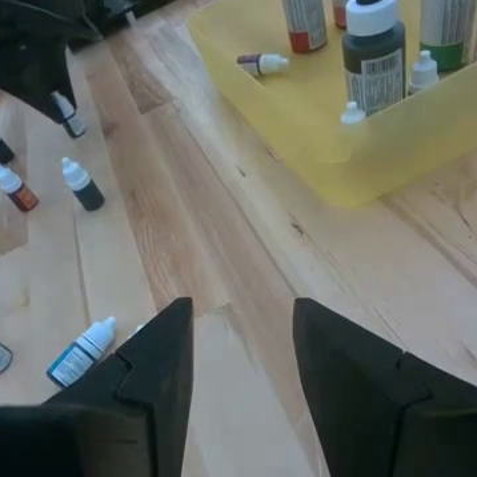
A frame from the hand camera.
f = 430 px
The forward offset of the yellow tray at pixel (359, 159) from the gripper's fingertips along the tool axis is 14 cm.
Between the white cap at pixel (424, 69) and the orange-brown bottle at pixel (12, 185), the end effector is closest to the white cap.
The side of the gripper that the yellow tray at pixel (359, 159) is on is the right.
